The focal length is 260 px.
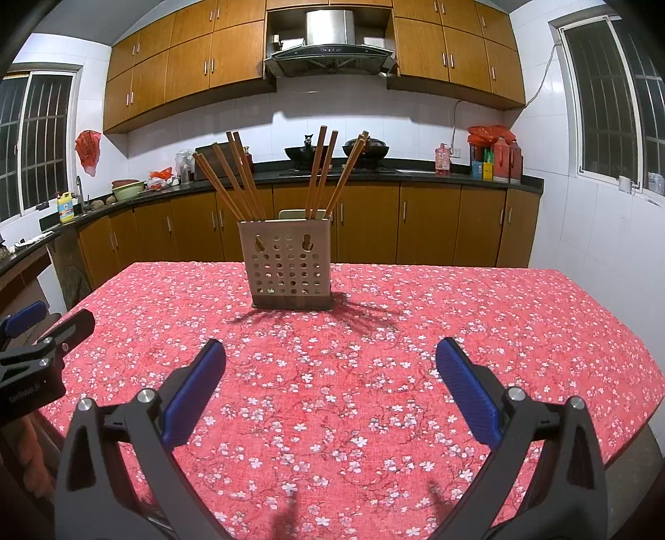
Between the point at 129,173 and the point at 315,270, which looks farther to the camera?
the point at 129,173

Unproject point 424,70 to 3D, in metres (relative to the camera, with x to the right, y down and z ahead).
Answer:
(0.646, -1.387, 1.276)

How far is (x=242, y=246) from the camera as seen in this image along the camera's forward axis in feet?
1.176

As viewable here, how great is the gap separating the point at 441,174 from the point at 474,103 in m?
0.880

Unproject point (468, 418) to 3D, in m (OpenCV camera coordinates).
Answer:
(0.050, 0.054, 0.072)

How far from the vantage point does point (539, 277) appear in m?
0.481

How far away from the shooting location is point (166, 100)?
1.319 metres

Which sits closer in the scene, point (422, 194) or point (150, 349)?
point (150, 349)

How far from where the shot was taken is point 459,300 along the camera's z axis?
16.12 inches

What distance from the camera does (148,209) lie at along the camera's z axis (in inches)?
57.68

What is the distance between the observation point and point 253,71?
1283 mm

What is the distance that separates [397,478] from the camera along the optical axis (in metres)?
0.155

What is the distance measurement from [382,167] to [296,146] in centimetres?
70.2

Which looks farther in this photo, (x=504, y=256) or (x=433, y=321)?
(x=504, y=256)

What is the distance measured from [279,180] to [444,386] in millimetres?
1423

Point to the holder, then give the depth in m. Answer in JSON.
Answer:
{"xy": [290, 266], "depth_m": 0.373}

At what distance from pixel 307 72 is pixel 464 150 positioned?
145.8 cm

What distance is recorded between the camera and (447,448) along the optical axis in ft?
0.569
